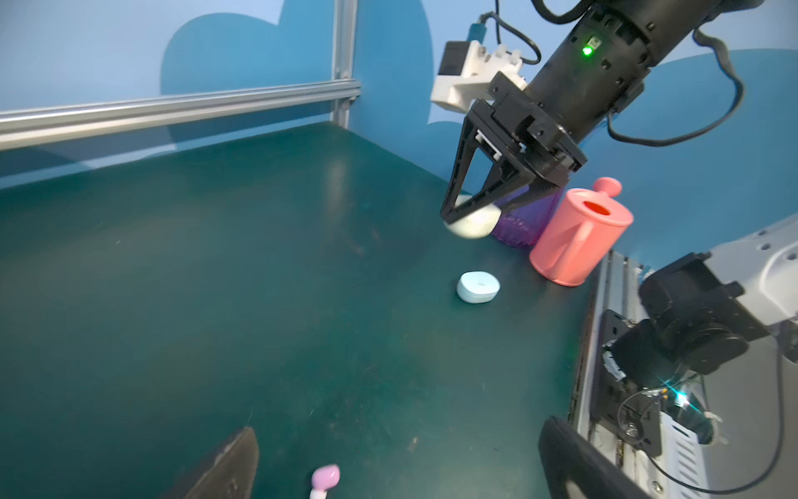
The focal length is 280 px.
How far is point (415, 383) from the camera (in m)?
0.302
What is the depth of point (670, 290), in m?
0.290
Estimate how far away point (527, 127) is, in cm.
18.5
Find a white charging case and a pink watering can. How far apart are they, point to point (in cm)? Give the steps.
White charging case: at (478, 286), depth ≈ 38.8 cm
Pink watering can: at (591, 219), depth ≈ 39.6 cm
Difference in the image plane ≈ 18.7 cm
Depth difference = 39.6 - 38.8 = 0.8 cm
Distance = sqrt(difference in the image plane^2 + depth difference^2) = sqrt(18.7^2 + 0.8^2) = 18.7 cm
